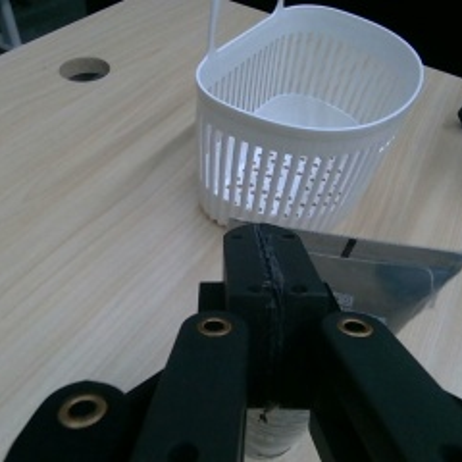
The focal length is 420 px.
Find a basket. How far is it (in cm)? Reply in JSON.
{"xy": [310, 83], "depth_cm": 34.7}
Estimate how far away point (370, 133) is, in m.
0.218
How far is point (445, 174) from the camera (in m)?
0.355
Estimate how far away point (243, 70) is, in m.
0.287
